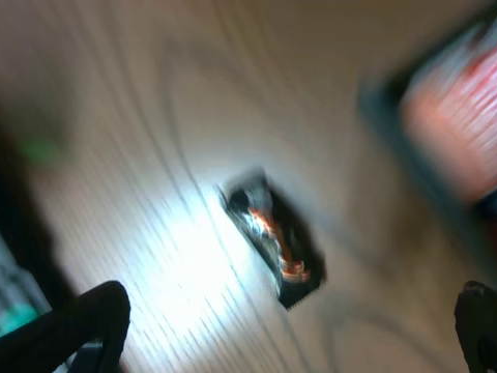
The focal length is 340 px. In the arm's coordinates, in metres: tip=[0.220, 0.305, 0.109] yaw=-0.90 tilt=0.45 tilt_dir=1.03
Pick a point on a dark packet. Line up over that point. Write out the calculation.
Dark packet: at (269, 224)
Spot straight below the gripper: (324, 237)
Offset right in the image ~ -0.031 m
Offset up in the image ~ 0.011 m
Image right, in the arm's axes = (cos(yaw), sin(yaw)) = (cos(-0.90), sin(-0.90)) = (0.622, -0.783)
Image up, in the arm's axes = (-sin(yaw), cos(yaw)) = (0.783, 0.622)
Move = offset right * image right + offset up * image up = -0.031 * (0.622, -0.783) + 0.011 * (0.783, 0.622) = (-0.011, 0.031) m
New position = tip + move = (0.220, 0.305) + (-0.011, 0.031) = (0.209, 0.336) m
Length of the move = sqrt((-0.011)**2 + 0.031**2) = 0.033 m
Lined up already (within 0.02 m)? 0.033 >= 0.02, so no
